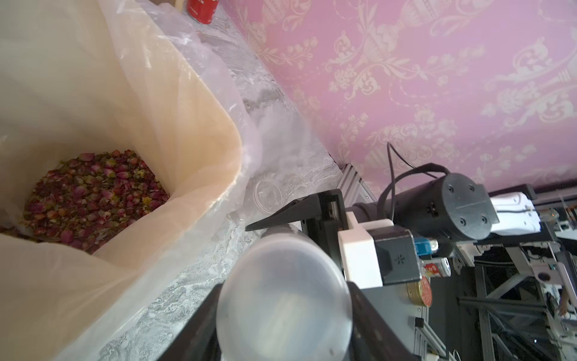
Tell me how much farther the gripper must advance to line up with the thin plastic bag near (101,85). Answer in cm. Reply in plain English.
=> The thin plastic bag near (101,85) is 18.5 cm ahead.
Work out how far left or right the thin plastic bag near (101,85) is from the claw. Answer in cm. Reply in plain English.
=> Close to 20.9 cm left.
